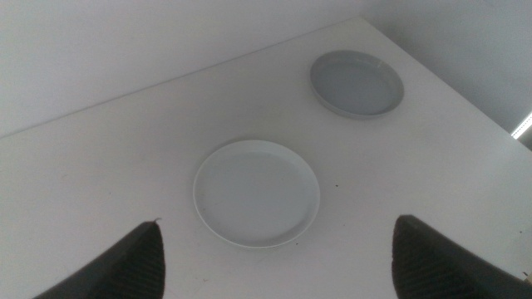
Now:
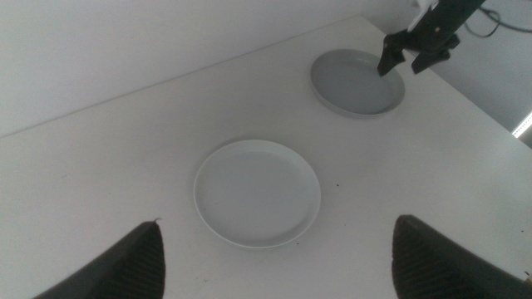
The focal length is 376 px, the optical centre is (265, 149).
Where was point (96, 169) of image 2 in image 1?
[96, 170]
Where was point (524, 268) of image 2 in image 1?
[523, 269]
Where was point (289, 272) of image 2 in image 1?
[289, 272]
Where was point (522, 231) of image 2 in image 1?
[521, 231]
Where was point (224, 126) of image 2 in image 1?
[223, 127]
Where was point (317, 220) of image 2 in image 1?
[317, 220]
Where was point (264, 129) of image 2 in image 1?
[264, 130]
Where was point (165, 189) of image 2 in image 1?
[165, 190]
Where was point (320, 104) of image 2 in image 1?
[319, 105]
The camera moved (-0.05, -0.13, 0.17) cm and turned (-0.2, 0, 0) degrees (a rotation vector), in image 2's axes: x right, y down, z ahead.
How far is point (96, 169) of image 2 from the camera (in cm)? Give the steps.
Match in image 1: (96, 170)
Lens distortion: small
Corrected for the turn = (96, 170) rotated by (0.2, 0, 0) degrees = (96, 169)
Parallax in x = 96 - 96 = 0 px, too small to triangulate
Estimated depth ~ 58.6 cm
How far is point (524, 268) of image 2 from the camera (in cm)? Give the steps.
Match in image 1: (523, 269)
Lens distortion: small
Corrected for the turn = (523, 269) rotated by (0.2, 0, 0) degrees = (523, 268)
Parallax in x = 523 - 524 = -1 px, too small to triangulate
Estimated depth ~ 55.0 cm
